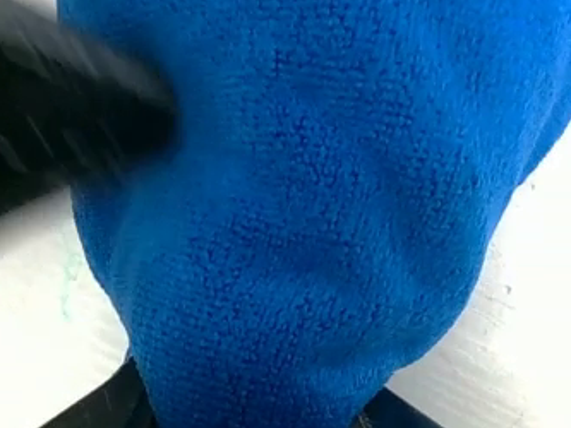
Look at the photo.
(1) Along the viewing direction, how far away is the spot at [115, 67]? Answer in mm.
Solution: 97 millimetres
(2) How far away from the viewer does the spot at [251, 370] sit? Answer in mm.
Solution: 90 millimetres
(3) Could you estimate how far the spot at [168, 228] is from the camera? Answer in mm.
Solution: 94 millimetres
(4) What's the z-distance of the spot at [208, 118] from the camera? Answer in mm.
Solution: 95 millimetres
(5) In this image, is the spot at [451, 223] over 40 millimetres away from the camera? True or false?
Solution: True
(6) Say the depth of the spot at [138, 290]. Answer in mm.
Solution: 95 millimetres
(7) Depth to the spot at [11, 168], please. Answer in mm.
Solution: 93 millimetres
(8) dist the spot at [115, 67] to the spot at [451, 223]? Answer in mm.
Solution: 52 millimetres
